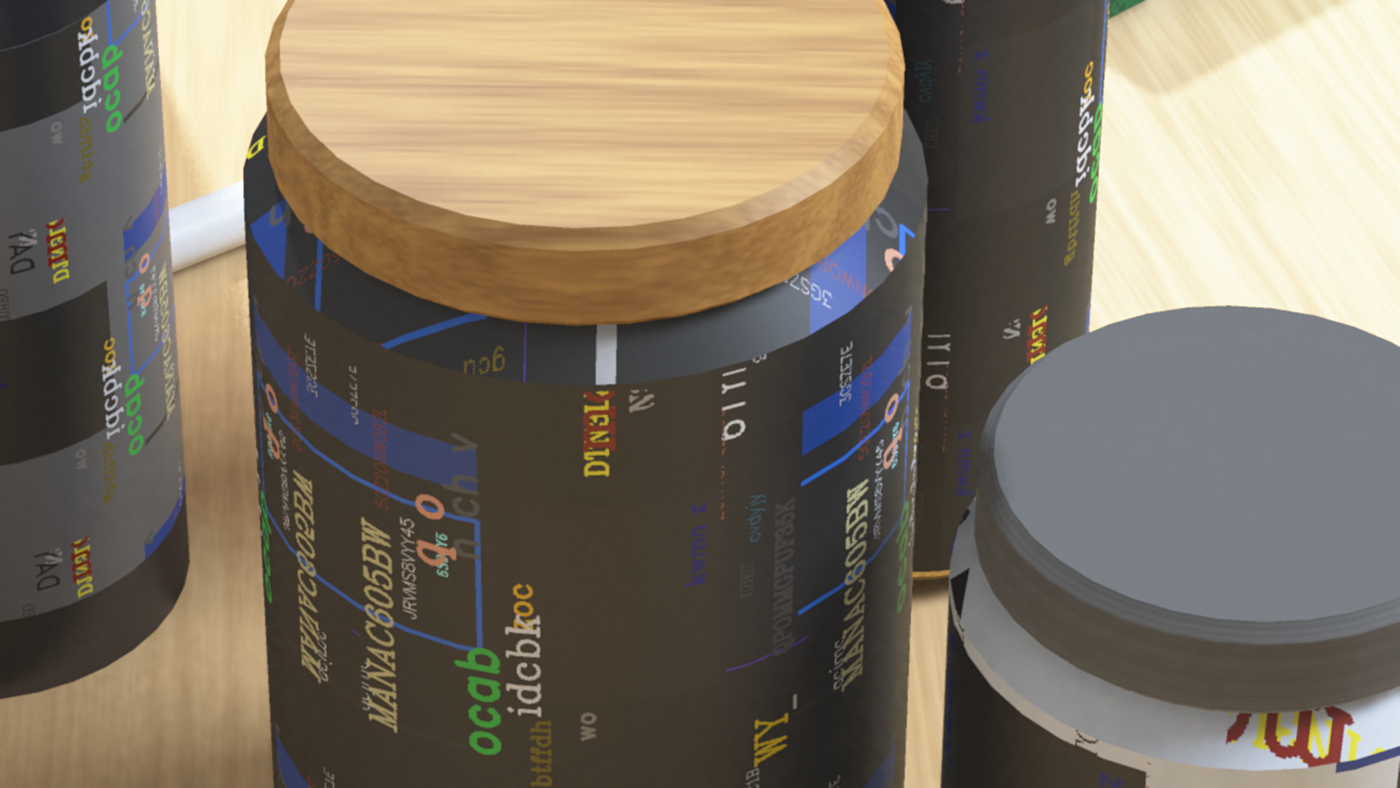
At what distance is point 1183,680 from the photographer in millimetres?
716

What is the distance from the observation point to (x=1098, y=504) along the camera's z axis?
728mm

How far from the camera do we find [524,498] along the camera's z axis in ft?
2.38

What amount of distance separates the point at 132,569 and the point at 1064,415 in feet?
0.59

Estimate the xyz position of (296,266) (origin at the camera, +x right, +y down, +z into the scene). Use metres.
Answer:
(-0.051, -0.016, 0.729)

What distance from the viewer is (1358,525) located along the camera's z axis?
72.5 centimetres

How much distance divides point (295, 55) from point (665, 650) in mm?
89

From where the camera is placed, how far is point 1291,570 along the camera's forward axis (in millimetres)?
719

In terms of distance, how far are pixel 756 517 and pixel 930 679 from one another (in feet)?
0.46

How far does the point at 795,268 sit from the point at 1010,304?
0.13 metres

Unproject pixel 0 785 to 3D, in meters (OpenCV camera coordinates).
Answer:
(-0.102, 0.057, 0.847)

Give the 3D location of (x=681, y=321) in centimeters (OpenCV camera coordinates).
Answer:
(-0.2, -0.9, 71.6)

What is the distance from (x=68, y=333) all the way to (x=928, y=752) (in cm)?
14.1

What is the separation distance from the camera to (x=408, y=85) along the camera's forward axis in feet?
2.39

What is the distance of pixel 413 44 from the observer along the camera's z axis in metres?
0.73

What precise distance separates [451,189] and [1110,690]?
0.10 metres

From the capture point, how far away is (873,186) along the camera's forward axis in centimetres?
72.7

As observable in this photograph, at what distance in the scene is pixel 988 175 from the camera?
83.2 centimetres

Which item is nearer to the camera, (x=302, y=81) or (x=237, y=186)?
(x=302, y=81)

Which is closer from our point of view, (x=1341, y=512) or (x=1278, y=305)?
(x=1341, y=512)
